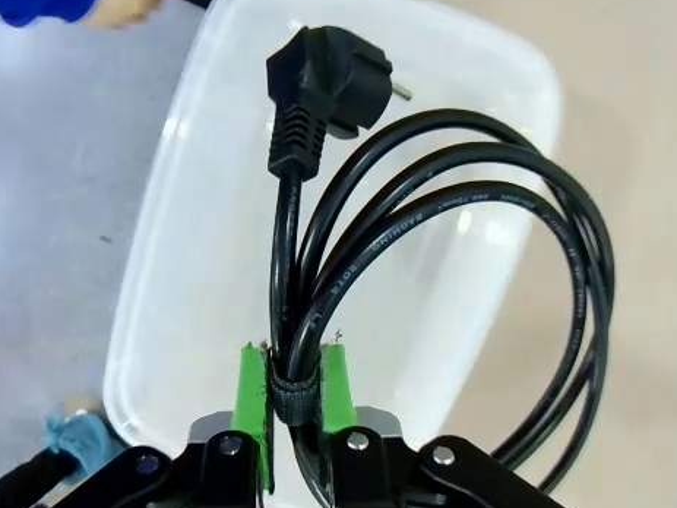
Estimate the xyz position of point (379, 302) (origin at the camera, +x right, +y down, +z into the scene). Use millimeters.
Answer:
(31, 36, 393)

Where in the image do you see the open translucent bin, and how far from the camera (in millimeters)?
(196, 265), 385 millimeters

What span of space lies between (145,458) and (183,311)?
0.302 meters

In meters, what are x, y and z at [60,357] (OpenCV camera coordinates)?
(-0.917, 0.351, 1.572)

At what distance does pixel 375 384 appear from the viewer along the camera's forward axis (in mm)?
402

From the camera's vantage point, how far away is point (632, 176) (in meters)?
0.356

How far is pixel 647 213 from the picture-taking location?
0.357 metres

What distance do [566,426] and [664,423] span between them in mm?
91

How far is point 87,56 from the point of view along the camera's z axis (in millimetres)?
1394

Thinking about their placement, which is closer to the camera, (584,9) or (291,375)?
(291,375)

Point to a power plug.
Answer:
(328,81)

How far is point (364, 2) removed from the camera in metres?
0.271

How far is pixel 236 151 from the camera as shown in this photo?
37.6 cm

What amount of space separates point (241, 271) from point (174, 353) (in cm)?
8.5

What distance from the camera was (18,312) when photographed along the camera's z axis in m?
1.592

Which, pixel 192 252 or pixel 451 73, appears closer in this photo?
pixel 451 73

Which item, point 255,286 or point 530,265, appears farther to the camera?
point 255,286

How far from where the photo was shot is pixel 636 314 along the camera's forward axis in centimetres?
36.8

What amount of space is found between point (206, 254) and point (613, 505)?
0.410 metres
